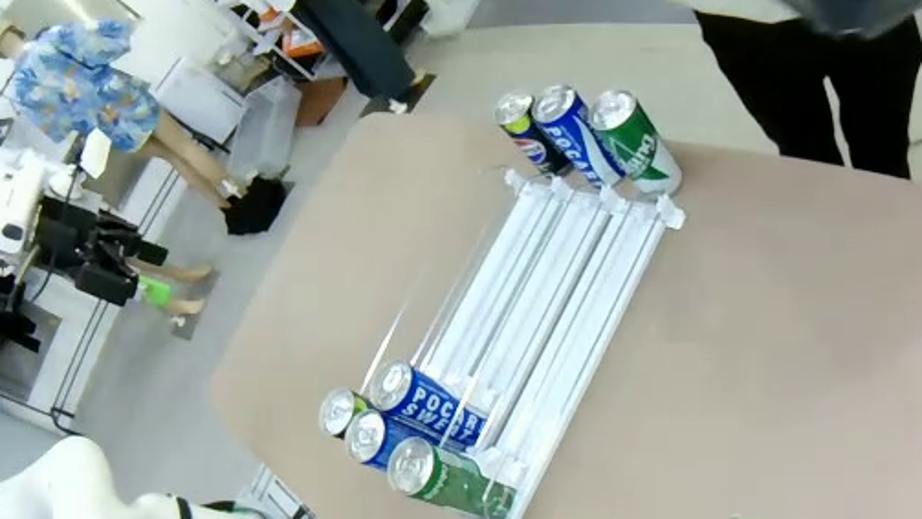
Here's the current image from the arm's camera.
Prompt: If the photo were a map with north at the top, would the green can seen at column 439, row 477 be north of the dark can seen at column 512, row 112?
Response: no

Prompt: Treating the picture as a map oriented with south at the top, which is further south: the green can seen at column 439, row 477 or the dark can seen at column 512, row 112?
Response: the dark can

